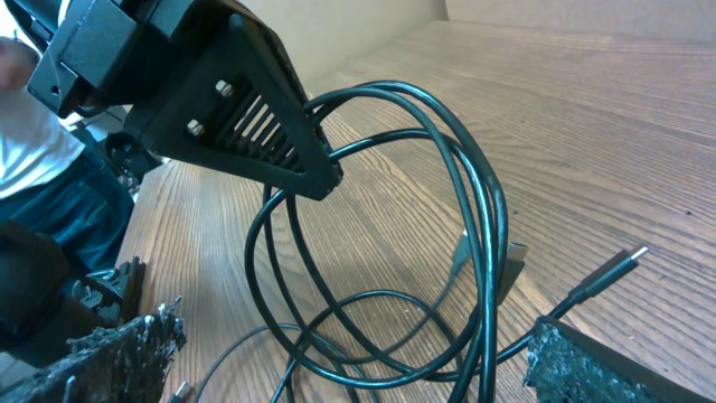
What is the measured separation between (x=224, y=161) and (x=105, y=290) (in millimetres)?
359

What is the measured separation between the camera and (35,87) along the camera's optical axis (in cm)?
11.7

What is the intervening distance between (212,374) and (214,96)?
0.901 ft

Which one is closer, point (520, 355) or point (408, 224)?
point (520, 355)

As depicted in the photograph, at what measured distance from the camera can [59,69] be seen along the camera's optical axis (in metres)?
0.116

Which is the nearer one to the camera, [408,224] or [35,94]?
[35,94]

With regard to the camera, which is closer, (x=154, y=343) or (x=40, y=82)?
(x=154, y=343)

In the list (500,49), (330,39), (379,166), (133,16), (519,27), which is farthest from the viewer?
(330,39)

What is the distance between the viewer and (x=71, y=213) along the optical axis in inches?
33.35

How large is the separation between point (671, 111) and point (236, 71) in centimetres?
42.6

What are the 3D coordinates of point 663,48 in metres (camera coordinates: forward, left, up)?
(0.451, -0.387, 0.189)

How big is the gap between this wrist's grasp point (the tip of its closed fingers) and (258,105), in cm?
10.0

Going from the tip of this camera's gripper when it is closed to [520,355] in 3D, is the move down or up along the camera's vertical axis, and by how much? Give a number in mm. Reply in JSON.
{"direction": "down", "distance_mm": 68}

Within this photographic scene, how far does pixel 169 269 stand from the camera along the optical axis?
1.585 ft

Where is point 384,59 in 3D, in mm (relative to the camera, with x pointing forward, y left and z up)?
(824, -66, 317)

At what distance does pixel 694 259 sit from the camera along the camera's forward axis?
244 millimetres

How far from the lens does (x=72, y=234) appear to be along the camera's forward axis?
0.851 m

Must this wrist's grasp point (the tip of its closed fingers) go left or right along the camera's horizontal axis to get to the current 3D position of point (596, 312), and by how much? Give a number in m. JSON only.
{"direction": "right", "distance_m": 0.162}

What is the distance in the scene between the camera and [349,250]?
0.380 m

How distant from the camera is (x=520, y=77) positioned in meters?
0.528

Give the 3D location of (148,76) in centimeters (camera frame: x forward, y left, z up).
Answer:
(13.2, 7.6, 4.5)

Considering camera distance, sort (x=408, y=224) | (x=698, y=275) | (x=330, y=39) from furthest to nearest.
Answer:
(x=330, y=39) → (x=408, y=224) → (x=698, y=275)

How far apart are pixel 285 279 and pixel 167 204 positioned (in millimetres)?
389

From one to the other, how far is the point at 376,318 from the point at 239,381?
12.8cm

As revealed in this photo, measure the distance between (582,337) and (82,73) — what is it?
0.520 ft

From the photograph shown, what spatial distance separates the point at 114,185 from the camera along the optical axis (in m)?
0.932

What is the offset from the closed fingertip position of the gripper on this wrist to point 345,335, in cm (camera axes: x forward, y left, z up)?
(20.7, 0.8, -7.8)
